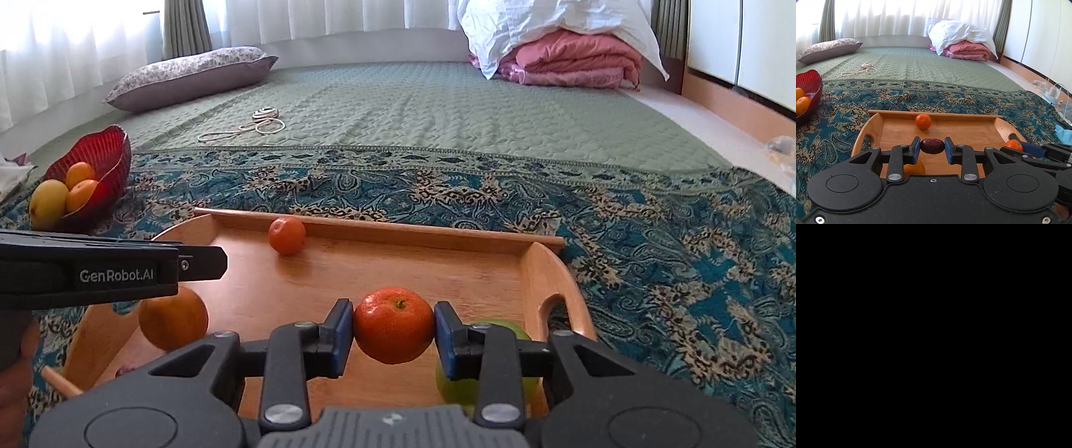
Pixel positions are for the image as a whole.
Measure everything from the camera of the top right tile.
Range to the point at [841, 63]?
Somewhere near 653 millimetres.
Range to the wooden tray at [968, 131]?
Somewhere near 305 millimetres.
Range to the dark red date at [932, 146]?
Somewhere near 129 millimetres.
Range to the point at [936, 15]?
Somewhere near 1216 millimetres.
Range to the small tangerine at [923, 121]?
Somewhere near 273 millimetres.
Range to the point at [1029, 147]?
Somewhere near 150 millimetres.
